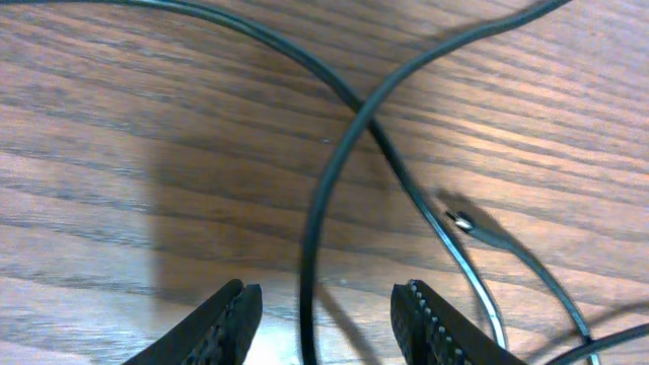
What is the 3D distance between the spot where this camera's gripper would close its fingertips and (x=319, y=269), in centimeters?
2.0

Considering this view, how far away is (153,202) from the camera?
10.0cm

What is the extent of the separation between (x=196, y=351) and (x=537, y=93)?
0.15 meters

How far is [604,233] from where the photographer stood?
151 millimetres

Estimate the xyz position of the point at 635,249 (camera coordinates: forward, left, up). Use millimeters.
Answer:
(157, -148, -32)

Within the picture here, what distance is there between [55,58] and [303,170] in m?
0.08

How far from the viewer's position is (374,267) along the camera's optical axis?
0.12m

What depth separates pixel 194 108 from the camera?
10.2 cm

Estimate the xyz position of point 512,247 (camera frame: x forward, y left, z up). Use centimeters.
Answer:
(13.6, -7.7, -2.7)

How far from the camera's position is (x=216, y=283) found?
0.347ft

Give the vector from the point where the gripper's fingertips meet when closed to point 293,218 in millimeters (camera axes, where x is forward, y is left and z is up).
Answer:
(16, 10, 22)

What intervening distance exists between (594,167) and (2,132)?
8.58 inches

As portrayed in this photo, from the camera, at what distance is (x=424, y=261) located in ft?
0.41

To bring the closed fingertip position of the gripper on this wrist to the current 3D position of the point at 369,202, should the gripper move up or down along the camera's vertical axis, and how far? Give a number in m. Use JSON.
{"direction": "up", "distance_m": 0.027}

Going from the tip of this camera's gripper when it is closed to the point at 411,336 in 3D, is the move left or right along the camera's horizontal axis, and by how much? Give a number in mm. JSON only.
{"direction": "right", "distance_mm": 24}

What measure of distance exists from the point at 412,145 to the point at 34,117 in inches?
4.62

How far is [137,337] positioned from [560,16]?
0.659ft

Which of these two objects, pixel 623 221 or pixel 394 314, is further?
pixel 623 221

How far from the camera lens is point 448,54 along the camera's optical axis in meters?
0.12

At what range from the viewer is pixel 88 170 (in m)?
0.10

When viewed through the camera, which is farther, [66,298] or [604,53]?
[604,53]

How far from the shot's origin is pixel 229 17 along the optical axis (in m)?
0.10

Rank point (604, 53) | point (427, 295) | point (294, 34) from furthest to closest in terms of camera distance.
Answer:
point (604, 53) → point (294, 34) → point (427, 295)

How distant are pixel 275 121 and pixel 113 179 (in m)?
0.05

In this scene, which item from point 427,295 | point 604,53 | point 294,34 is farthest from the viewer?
point 604,53

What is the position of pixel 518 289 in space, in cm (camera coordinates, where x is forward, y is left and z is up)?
(13.9, -8.2, -4.5)

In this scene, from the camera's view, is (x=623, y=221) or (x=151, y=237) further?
(x=623, y=221)
